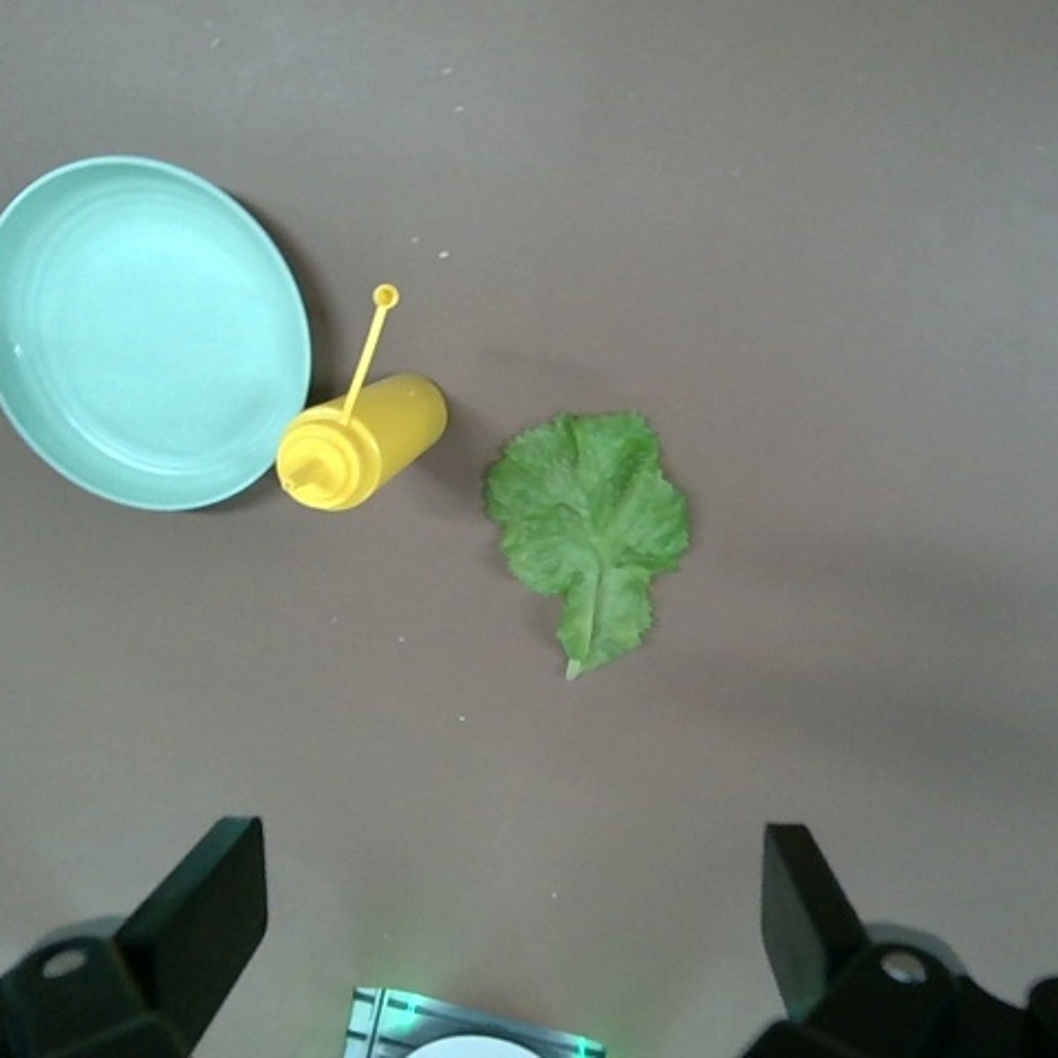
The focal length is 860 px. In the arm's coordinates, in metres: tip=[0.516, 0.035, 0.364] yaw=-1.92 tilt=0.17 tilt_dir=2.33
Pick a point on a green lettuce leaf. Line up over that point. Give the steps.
Green lettuce leaf: at (580, 497)
Where the gripper would land: (598, 476)
Gap right in the picture ≈ -0.010 m
Gap up in the picture ≈ -0.012 m
Picture right, in the arm's axes = (cos(yaw), sin(yaw)) = (cos(-1.92), sin(-1.92)) = (-0.342, -0.940)
Picture up, in the arm's axes = (-sin(yaw), cos(yaw)) = (0.940, -0.342)
Move = gap right × picture right + gap up × picture up = -0.010 × (-0.342, -0.940) + (-0.012) × (0.940, -0.342) = (-0.008, 0.014) m
New position = tip + move = (0.516, 0.035) + (-0.008, 0.014) = (0.508, 0.049) m
Distance to move = √((-0.008)² + 0.014²) = 0.016 m
Lined up before moving (within 0.02 m)? 0.016 < 0.02, so yes
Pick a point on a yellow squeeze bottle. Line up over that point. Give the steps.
Yellow squeeze bottle: at (344, 446)
Where the gripper would land: (598, 476)
Gap right in the picture ≈ -0.102 m
Gap up in the picture ≈ 0.041 m
Picture right, in the arm's axes = (cos(yaw), sin(yaw)) = (cos(-1.92), sin(-1.92)) = (-0.342, -0.940)
Picture up, in the arm's axes = (-sin(yaw), cos(yaw)) = (0.940, -0.342)
Move = gap right × picture right + gap up × picture up = -0.102 × (-0.342, -0.940) + 0.041 × (0.940, -0.342) = (0.073, 0.082) m
New position = tip + move = (0.516, 0.035) + (0.073, 0.082) = (0.589, 0.117) m
Distance to move = √(0.073² + 0.082²) = 0.110 m
Lined up before moving (within 0.02 m)? 0.110 ≥ 0.02, so no
